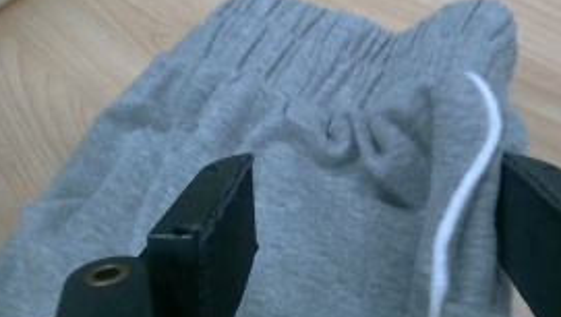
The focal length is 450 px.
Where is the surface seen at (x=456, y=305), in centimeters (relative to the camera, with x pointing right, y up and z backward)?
(3.4, -2.8, -8.2)

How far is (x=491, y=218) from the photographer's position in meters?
0.076

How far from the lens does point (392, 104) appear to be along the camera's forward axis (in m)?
0.117

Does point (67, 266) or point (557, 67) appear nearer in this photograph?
point (67, 266)

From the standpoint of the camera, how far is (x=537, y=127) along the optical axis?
179mm

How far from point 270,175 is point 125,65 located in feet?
0.444

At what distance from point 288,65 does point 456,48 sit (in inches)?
2.76

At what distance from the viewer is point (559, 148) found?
172 mm

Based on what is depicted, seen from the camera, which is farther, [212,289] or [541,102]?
[541,102]

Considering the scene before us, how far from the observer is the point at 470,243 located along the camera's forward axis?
7.9cm

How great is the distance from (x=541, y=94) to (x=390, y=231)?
115 mm

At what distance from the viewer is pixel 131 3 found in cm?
26.6

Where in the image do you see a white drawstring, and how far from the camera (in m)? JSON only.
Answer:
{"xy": [464, 189], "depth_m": 0.078}

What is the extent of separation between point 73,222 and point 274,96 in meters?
0.078

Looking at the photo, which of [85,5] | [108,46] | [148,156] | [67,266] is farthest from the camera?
[85,5]

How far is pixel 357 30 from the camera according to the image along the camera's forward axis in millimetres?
162

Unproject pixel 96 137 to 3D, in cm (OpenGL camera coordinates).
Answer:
(-6.6, 0.8, -17.3)

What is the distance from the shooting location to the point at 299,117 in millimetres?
149
